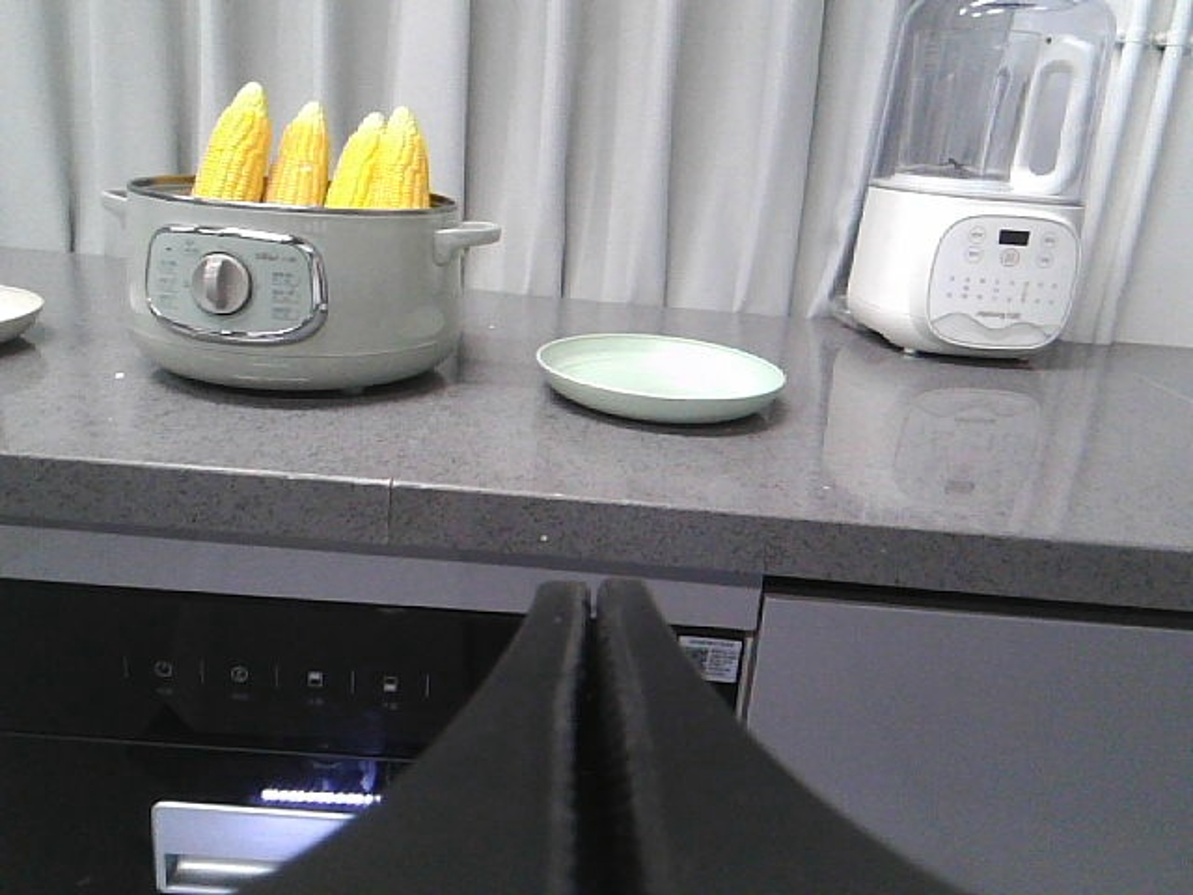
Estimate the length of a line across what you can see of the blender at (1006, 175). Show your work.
True size ≈ 21.4 cm
Edge pixels: (876, 156), (1083, 187)
Apparent size = √((1083 − 876)² + (187 − 156)²) = 209 px
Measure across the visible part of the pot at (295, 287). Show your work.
True size ≈ 12.3 cm
Edge pixels: (288, 388), (302, 208)
Apparent size = √((302 − 288)² + (388 − 208)²) = 181 px
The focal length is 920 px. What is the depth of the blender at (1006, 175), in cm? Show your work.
Depth = focal length × true size ÷ apparent size = 920 × 21.4 ÷ 209 = 94.2 cm
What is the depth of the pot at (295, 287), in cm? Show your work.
Depth = focal length × true size ÷ apparent size = 920 × 12.3 ÷ 181 = 62.5 cm
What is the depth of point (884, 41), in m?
1.042
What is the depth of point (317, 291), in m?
0.615
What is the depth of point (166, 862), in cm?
63.2
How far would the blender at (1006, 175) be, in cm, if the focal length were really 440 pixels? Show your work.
Depth = focal length × true size ÷ apparent size = 440 × 21.4 ÷ 209 = 45.1 cm
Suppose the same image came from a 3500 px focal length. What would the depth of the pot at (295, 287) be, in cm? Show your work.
Depth = focal length × true size ÷ apparent size = 3500 × 12.3 ÷ 181 = 237.8 cm
